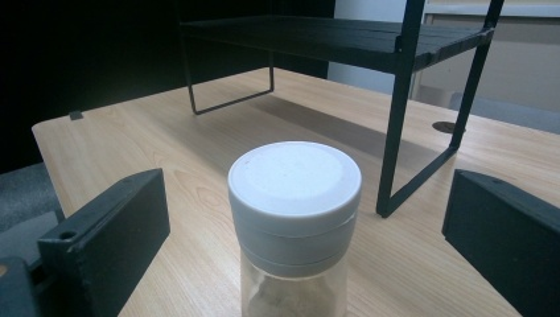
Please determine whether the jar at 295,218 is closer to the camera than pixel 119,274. No.
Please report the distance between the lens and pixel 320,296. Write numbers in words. Fourteen centimetres.
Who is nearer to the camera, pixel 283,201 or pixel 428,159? Pixel 283,201.
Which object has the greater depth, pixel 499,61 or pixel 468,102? Pixel 499,61.
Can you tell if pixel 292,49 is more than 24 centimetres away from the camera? Yes.
